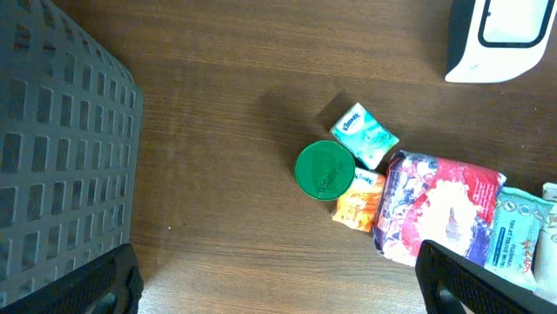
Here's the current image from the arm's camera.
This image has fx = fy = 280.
Question: On which side of the green lid does the gripper appear in the picture, right or left?
Answer: Left

Question: Should the gripper move right or left so that it ends up closer to the grey basket located at (72, 97)?
Answer: Left

Question: The grey basket located at (72, 97) stays where it is. Does the green lid need to move up or down in the image to get there?
Answer: Up

